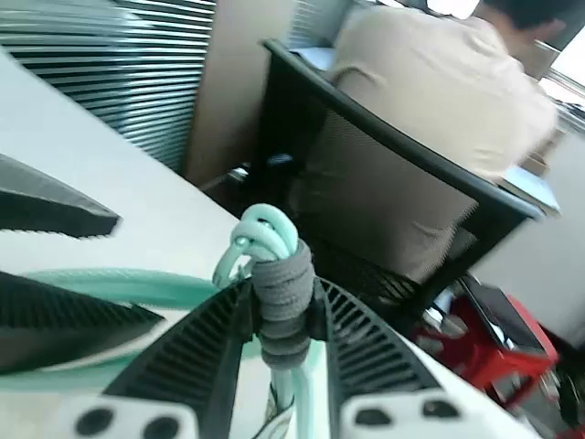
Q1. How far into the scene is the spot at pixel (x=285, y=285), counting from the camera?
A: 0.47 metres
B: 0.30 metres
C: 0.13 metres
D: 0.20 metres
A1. C

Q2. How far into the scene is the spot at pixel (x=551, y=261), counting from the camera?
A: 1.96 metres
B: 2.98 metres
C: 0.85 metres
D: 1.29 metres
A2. A

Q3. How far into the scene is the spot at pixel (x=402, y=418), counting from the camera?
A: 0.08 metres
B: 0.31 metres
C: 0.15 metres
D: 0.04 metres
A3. A

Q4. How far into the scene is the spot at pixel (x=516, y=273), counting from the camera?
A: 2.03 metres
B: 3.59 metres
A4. A

